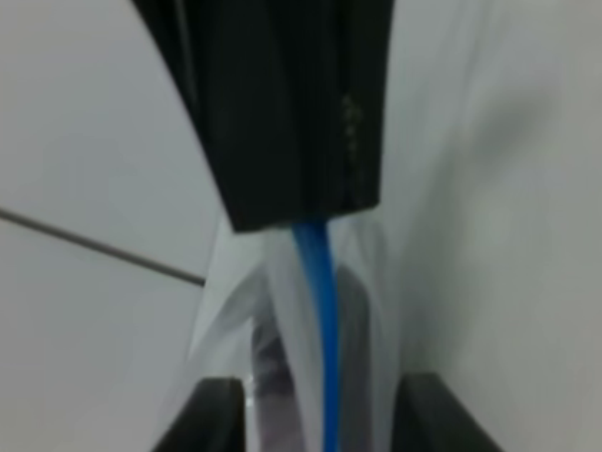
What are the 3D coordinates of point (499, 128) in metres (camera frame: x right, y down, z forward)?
(0.074, -0.036, 0.324)

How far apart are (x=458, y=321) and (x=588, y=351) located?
0.061 m

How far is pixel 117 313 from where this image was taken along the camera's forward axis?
0.473 metres

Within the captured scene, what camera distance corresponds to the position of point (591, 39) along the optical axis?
0.975 feet

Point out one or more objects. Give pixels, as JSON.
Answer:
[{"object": "strip", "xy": [321, 295]}]

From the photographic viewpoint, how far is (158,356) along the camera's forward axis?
482 mm

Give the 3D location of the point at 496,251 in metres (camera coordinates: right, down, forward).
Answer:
(0.068, 0.009, 0.300)

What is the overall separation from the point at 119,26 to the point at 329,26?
372mm

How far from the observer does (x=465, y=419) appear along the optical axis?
0.106 m

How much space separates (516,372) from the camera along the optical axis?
0.891ft

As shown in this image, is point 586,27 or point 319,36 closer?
point 319,36

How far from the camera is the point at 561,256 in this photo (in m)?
0.273

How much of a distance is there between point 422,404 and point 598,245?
16.0 cm

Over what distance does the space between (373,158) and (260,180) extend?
19 mm

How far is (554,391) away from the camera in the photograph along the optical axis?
0.841 feet

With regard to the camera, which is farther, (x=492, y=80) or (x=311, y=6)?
(x=492, y=80)

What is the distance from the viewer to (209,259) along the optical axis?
0.501 metres
